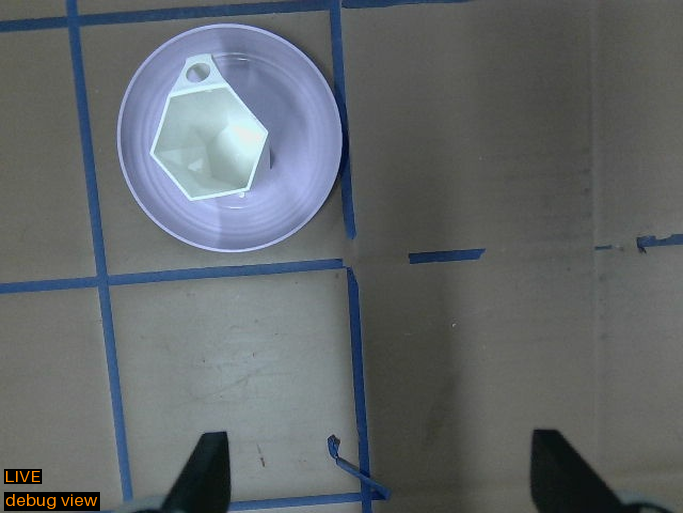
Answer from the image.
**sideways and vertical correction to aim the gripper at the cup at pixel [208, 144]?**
left 0.136 metres, up 0.129 metres

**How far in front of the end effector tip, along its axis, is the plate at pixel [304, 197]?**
approx. 0.312 metres

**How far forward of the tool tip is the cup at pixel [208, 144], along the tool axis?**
approx. 0.303 metres

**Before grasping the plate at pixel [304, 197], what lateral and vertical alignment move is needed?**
left 0.050 metres, up 0.082 metres

